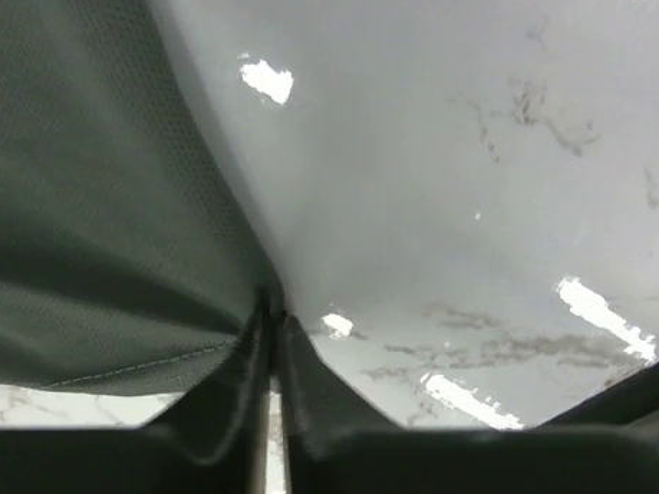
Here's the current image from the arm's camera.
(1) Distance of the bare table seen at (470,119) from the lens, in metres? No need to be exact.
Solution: about 0.11 m
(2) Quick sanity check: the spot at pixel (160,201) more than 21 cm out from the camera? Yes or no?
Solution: no
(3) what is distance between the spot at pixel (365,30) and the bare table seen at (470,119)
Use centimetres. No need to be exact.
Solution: about 3 cm
